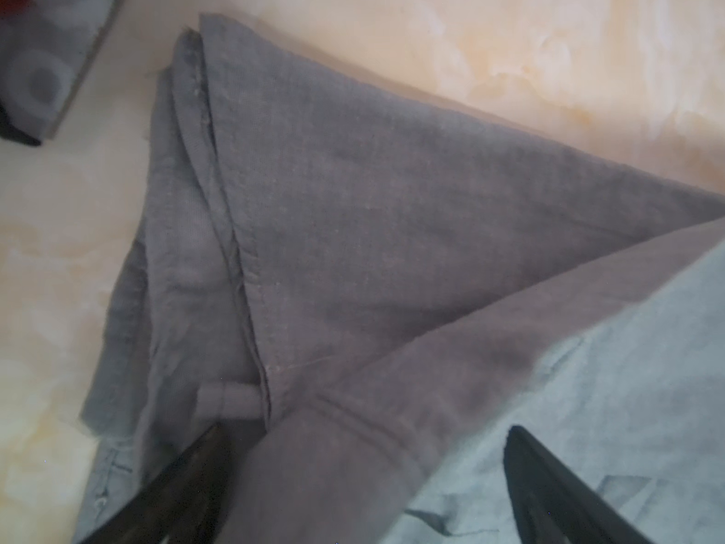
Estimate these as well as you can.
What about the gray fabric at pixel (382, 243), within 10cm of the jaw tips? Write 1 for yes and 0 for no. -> 1
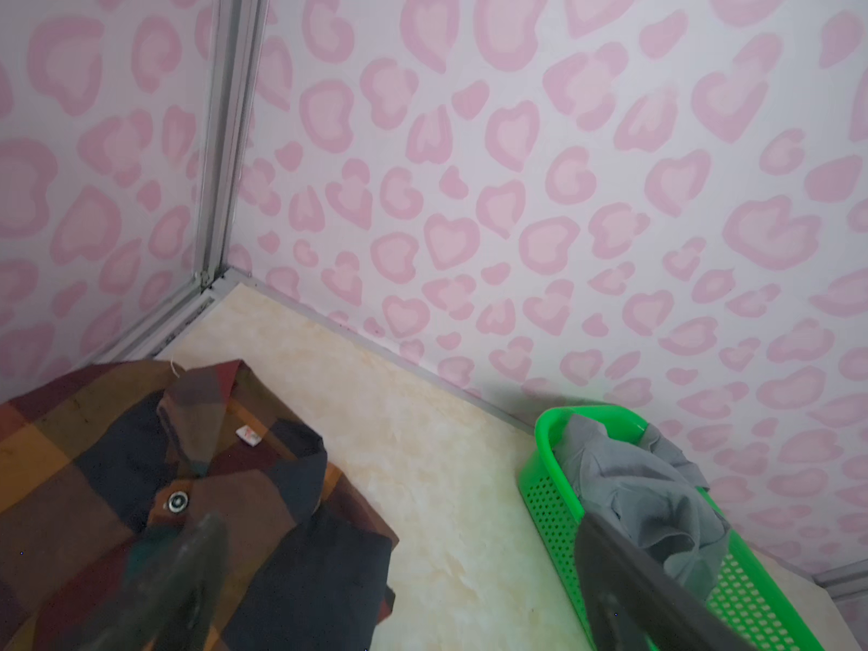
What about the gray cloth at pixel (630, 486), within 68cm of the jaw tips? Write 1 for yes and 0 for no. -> 1
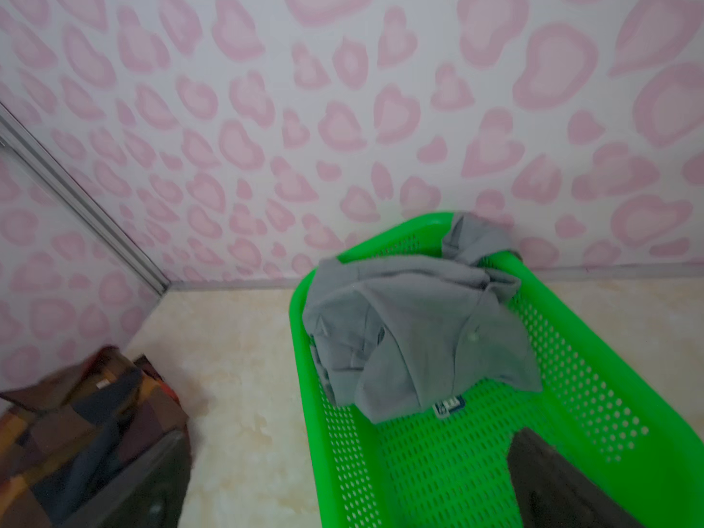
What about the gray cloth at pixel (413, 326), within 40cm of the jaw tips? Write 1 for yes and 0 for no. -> 1
